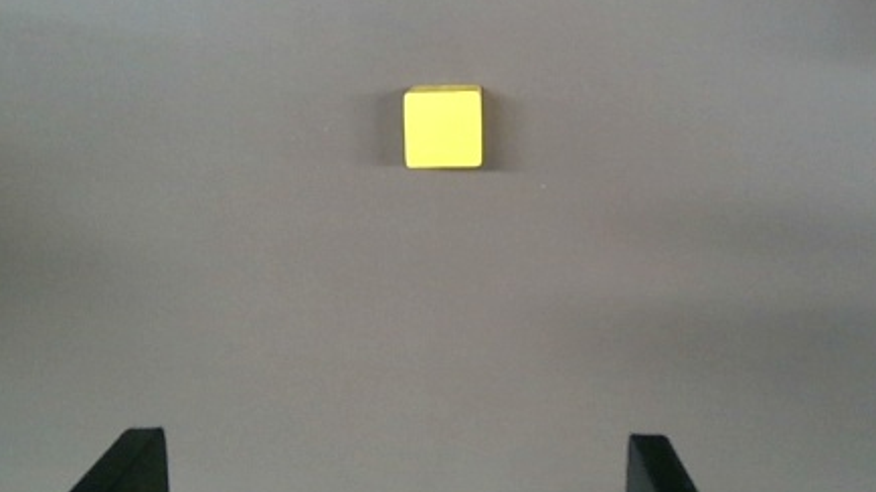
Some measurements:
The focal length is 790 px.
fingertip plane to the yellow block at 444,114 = 0.351 metres
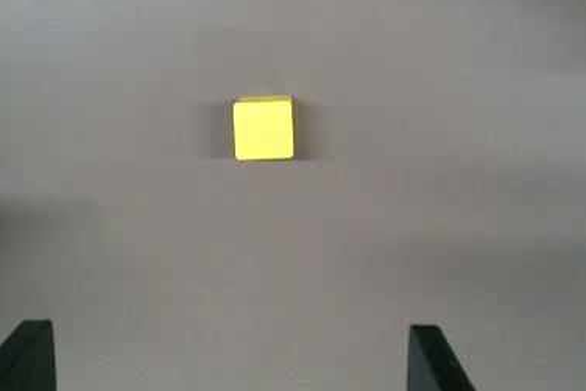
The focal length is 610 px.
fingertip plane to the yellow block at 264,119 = 0.355 metres
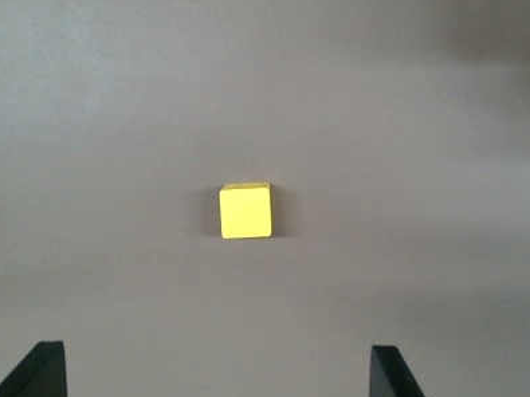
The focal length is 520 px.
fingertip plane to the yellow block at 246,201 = 0.355 metres
